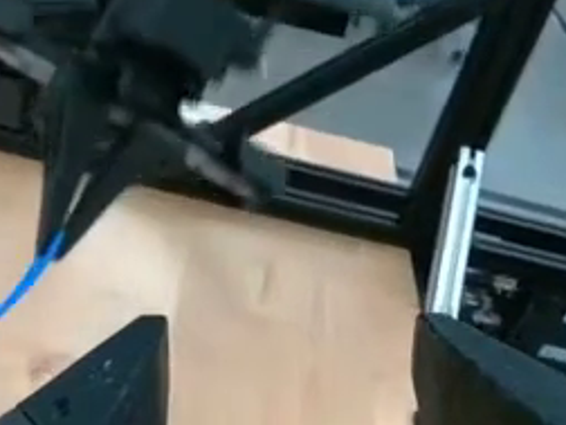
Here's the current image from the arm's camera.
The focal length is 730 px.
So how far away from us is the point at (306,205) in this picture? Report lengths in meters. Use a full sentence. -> The camera sees the point at (306,205) at a depth of 0.63 meters.
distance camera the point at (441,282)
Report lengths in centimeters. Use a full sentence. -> The depth of the point at (441,282) is 56 centimeters.
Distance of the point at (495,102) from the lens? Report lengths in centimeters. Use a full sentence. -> The camera is separated from the point at (495,102) by 56 centimeters.
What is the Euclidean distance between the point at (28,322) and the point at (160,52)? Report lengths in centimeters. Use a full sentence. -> The straight-line distance between the point at (28,322) and the point at (160,52) is 22 centimeters.
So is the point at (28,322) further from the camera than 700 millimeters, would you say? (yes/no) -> No
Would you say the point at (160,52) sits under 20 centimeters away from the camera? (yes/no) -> No
